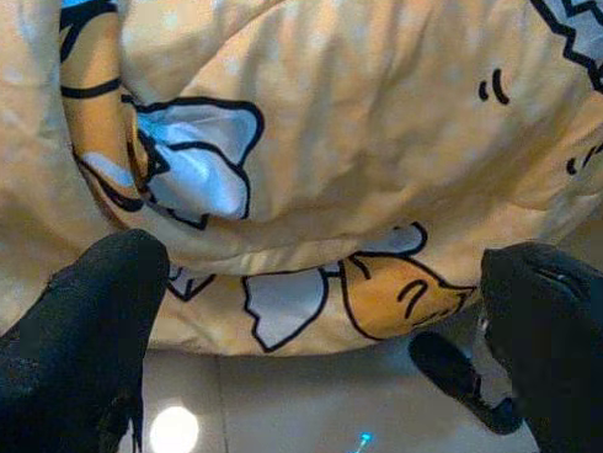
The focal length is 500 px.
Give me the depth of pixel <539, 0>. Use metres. approximately 0.317 m
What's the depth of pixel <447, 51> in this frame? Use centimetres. approximately 31.9 cm
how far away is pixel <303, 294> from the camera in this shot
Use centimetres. approximately 53.2 cm
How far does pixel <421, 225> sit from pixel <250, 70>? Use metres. approximately 0.271 m
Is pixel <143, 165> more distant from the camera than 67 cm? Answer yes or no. no
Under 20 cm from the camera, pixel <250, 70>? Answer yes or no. no
